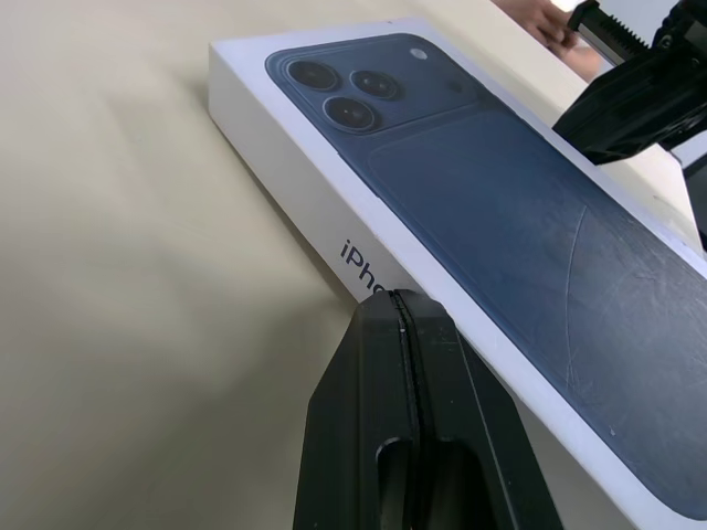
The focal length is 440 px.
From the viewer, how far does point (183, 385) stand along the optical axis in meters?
0.09

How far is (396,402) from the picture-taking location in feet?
0.20

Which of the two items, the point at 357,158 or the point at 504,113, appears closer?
the point at 357,158

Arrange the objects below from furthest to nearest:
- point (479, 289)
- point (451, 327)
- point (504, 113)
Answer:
point (504, 113), point (479, 289), point (451, 327)

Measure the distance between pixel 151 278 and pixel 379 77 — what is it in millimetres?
96

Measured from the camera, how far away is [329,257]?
0.11 metres

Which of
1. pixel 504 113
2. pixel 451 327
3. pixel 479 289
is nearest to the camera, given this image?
pixel 451 327

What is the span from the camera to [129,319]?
0.09 meters

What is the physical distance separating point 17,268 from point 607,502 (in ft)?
0.40

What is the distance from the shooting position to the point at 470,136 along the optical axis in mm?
137

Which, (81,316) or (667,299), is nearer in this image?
(81,316)

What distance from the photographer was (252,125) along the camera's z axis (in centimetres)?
11.8

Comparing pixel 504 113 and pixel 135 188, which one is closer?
pixel 135 188

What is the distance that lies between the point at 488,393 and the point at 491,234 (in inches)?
2.18

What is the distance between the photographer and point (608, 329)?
0.10 m

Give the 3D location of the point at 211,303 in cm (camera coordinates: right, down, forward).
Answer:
(-3.2, 0.8, 9.9)

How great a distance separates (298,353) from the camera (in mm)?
102

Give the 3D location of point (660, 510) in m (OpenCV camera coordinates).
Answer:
(0.057, 0.046, 0.079)

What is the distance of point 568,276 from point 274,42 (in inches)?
4.41

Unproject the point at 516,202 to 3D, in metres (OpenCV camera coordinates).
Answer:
(0.047, -0.018, 0.124)

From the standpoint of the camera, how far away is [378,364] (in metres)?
0.07

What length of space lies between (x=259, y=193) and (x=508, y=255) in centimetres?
7.0
